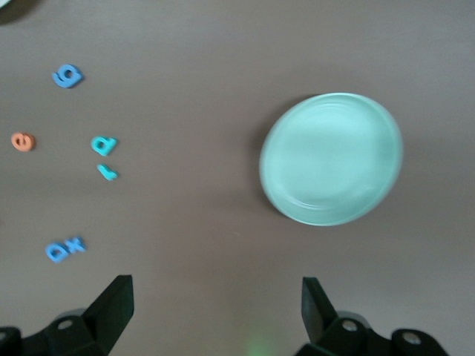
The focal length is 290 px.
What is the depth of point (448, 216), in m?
0.47
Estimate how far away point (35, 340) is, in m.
0.10
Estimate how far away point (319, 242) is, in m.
0.48
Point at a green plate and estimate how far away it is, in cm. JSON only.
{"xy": [332, 152], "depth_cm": 42.3}
